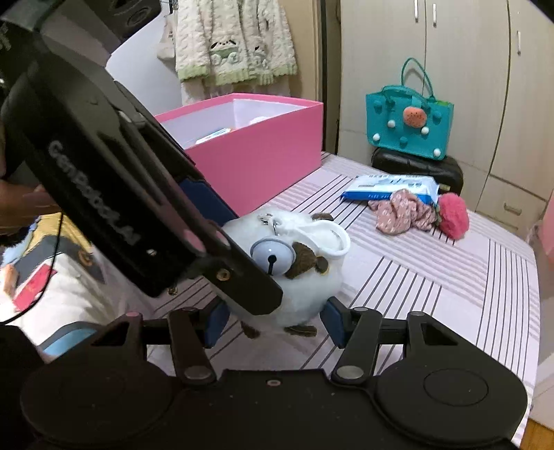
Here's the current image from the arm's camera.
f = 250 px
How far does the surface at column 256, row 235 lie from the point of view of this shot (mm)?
123 mm

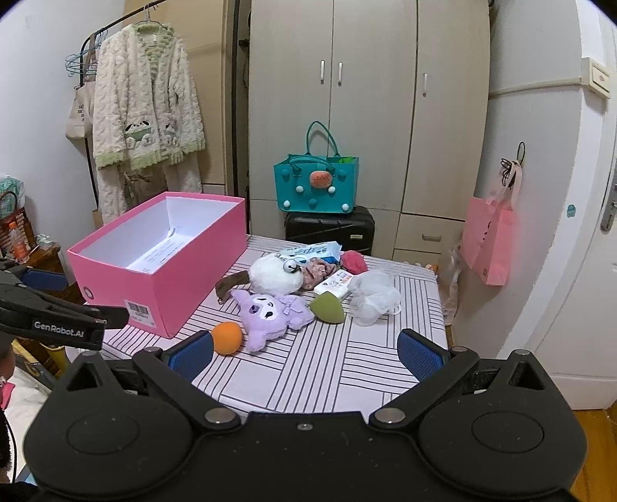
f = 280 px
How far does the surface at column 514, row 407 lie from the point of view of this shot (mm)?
49 mm

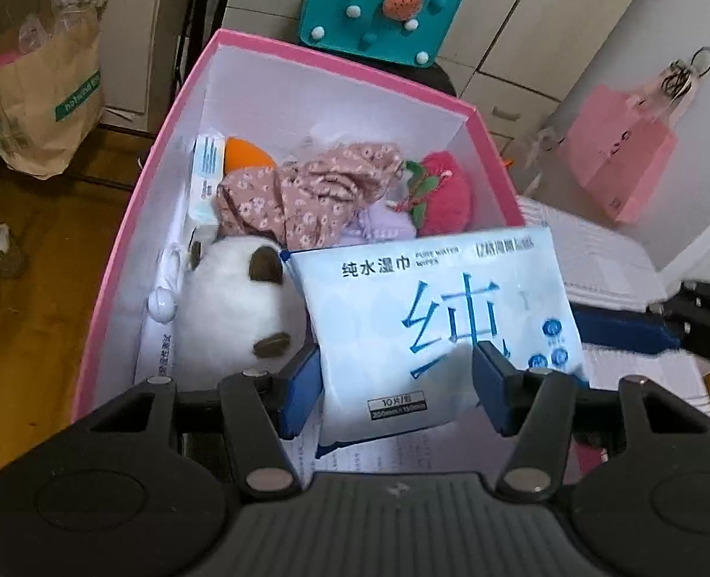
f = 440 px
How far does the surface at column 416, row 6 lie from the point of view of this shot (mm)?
686 mm

